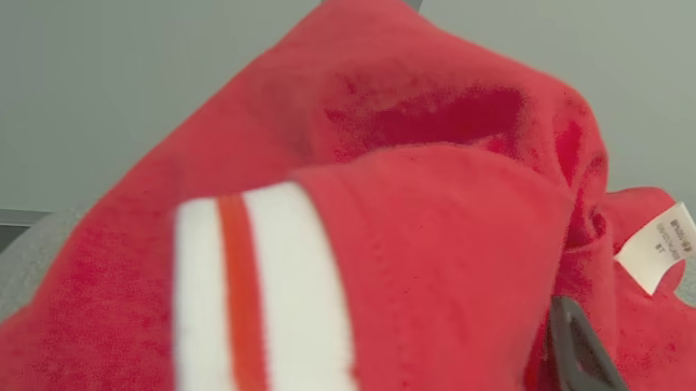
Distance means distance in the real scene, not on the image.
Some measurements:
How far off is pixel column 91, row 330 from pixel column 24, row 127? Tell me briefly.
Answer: Somewhere around 16.7 inches.
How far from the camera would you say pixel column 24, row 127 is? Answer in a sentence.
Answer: I'd estimate 19.6 inches.
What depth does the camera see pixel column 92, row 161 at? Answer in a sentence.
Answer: It's roughly 20.8 inches from the lens.
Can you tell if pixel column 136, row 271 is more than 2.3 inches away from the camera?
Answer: Yes.
